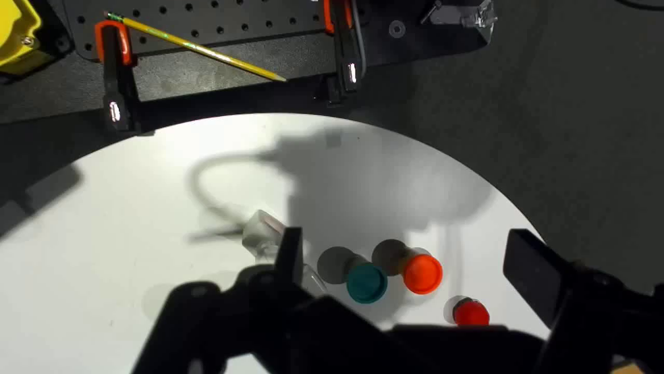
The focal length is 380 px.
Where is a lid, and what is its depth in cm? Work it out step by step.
Location: (423, 270)
Edges: (414, 292), (431, 256)
Apparent size = sqrt((431 - 414)**2 + (292 - 256)**2) = 40 px
Physical size ~ 4.9 cm
Depth = focal length * physical size / apparent size = 380 * 4.9 / 40 = 46.6 cm
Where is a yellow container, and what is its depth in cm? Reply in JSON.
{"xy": [22, 56], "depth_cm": 35.9}
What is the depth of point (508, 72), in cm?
127.6
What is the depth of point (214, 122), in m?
0.448
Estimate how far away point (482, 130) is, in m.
1.292
